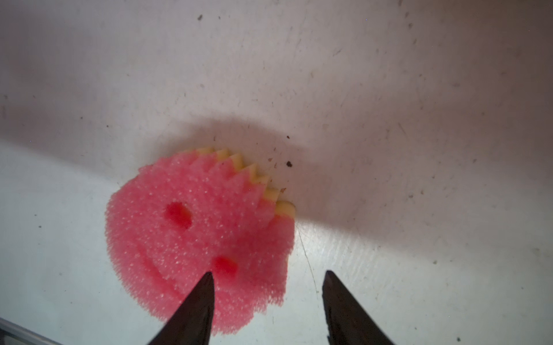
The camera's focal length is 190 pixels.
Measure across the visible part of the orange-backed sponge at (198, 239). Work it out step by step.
Physical span ≈ 10.5 cm
Opposite edges: (105, 234), (292, 245)
Span in pixels = √((292 − 105)² + (245 − 234)²) = 187 px
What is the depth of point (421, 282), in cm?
12.4
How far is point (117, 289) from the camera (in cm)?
16.6
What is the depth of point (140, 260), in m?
0.11
